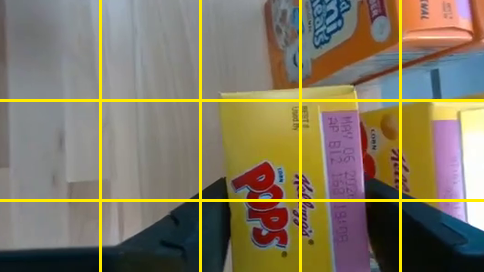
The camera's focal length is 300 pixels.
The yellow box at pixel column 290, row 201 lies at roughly nine centimetres from the camera.
